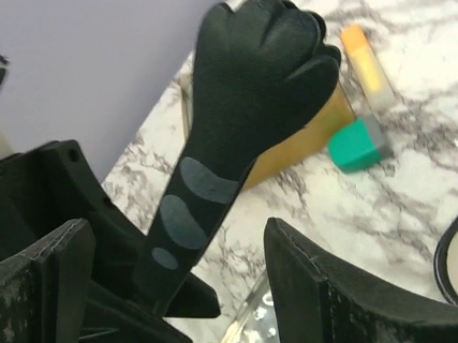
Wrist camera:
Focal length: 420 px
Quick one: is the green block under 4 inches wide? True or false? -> True.
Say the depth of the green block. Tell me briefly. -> Looking through the camera, the green block is about 15.4 inches away.
